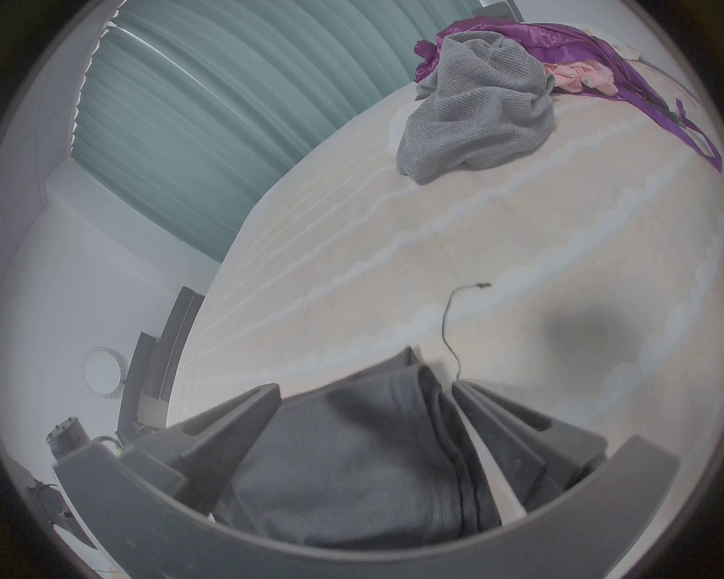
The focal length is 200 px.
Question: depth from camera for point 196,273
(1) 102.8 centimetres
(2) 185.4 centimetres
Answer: 2

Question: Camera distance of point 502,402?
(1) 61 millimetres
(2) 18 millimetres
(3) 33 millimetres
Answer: 1

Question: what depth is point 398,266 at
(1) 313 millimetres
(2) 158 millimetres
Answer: 2

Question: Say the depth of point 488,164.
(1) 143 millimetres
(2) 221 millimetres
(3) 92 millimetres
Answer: 1

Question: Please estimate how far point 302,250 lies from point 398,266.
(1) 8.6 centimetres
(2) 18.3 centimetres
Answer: 2

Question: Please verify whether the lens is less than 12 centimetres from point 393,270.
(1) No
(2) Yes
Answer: 1

